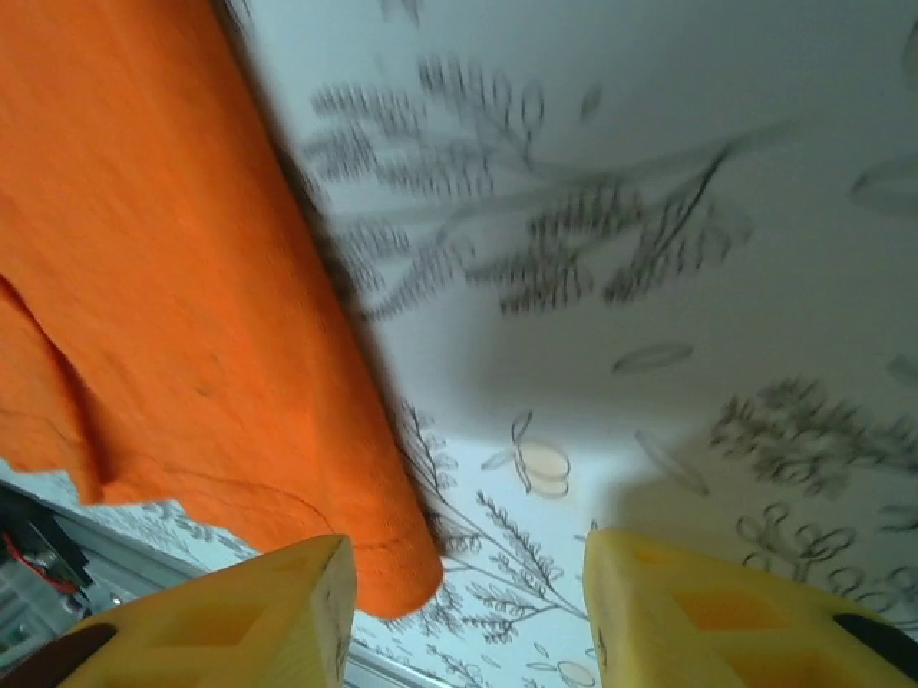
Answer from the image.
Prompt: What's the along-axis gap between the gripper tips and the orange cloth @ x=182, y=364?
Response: approx. 4.7 centimeters

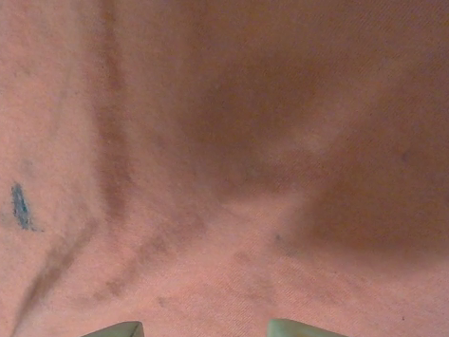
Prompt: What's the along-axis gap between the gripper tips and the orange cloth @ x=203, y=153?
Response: approx. 3.8 centimeters

